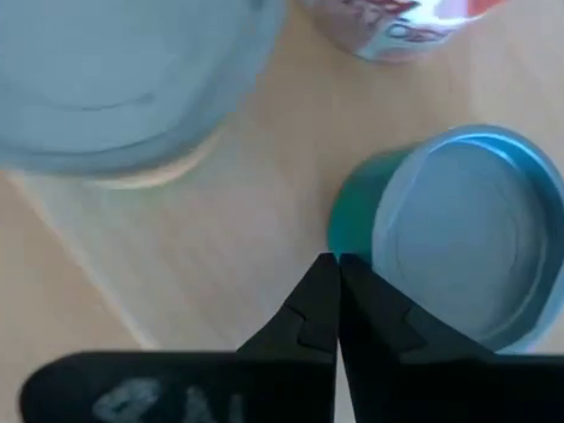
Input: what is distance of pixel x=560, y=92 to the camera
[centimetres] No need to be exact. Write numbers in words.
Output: fifteen centimetres
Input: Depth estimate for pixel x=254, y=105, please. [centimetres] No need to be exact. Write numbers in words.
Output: twelve centimetres
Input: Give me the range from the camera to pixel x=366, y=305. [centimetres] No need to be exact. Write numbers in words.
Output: eight centimetres
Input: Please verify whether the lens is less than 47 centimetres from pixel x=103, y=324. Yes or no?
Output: yes
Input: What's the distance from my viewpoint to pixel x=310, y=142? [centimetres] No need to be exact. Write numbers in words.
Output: thirteen centimetres
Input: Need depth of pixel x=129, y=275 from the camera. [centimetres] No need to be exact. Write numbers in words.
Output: eleven centimetres
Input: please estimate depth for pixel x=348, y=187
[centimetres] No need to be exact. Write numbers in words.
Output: thirteen centimetres
